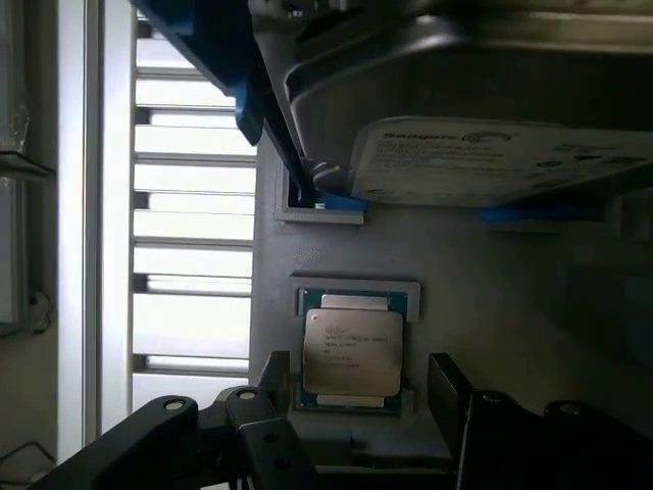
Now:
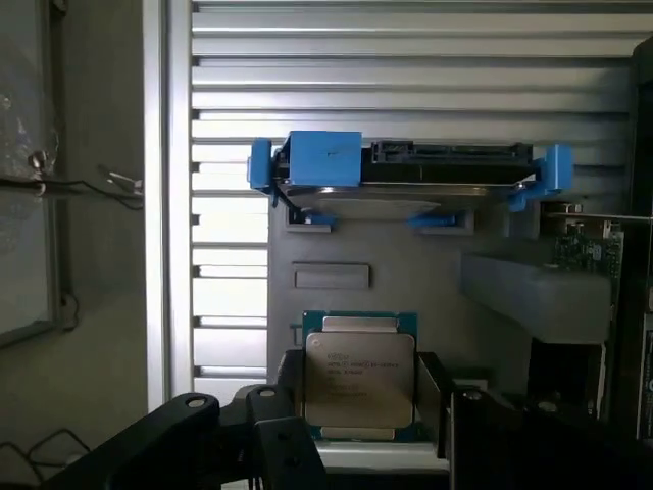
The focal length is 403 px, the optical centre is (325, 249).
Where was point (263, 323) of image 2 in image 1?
[243, 367]
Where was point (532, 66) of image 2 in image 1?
out of view
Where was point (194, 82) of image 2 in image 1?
out of view
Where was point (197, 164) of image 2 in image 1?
[143, 112]
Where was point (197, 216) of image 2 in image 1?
[143, 194]
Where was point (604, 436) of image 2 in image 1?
on the gripper
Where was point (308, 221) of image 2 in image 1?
[321, 205]
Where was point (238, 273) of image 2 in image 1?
[204, 286]
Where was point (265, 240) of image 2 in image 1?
[249, 235]
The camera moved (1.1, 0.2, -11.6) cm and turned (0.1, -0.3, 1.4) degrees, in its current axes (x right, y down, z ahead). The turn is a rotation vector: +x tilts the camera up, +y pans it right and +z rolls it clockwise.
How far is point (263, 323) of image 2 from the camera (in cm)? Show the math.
Match in image 1: (243, 367)
Lens distortion: small
Corrected for the turn = (243, 367) rotated by (-0.1, 0.3, -1.4) degrees = (248, 370)
Shift in y = 370 - 323 = 47 px
Pixels from centre = 370 - 249 = 121 px
Depth = (focal length × move down - pixels from centre × move ahead) / shift = (403 × 0.2 - 121 × (-11.6)) / 47 = (80.6 - (-1403.6)) / 47 = 1484.2 / 47 = 31.6 cm
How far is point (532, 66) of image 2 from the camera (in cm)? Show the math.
Match in image 1: out of view, so can't triangulate
Depth ≈ 29.6 cm
